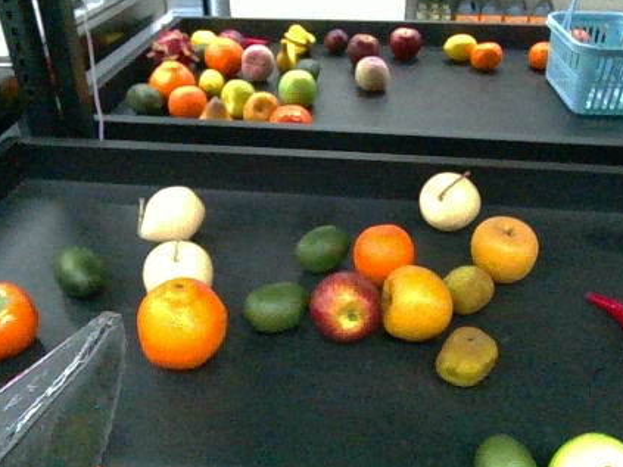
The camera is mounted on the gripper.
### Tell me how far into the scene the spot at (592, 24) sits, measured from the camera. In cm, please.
Roughly 150.7 cm from the viewpoint.

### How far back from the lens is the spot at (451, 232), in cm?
The spot at (451, 232) sits about 88.9 cm away.

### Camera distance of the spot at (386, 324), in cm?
It's roughly 68.6 cm from the lens.

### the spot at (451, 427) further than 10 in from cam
yes

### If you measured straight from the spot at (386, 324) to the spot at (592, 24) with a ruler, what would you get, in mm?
It comes to 1244 mm.

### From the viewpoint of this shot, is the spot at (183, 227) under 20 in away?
no

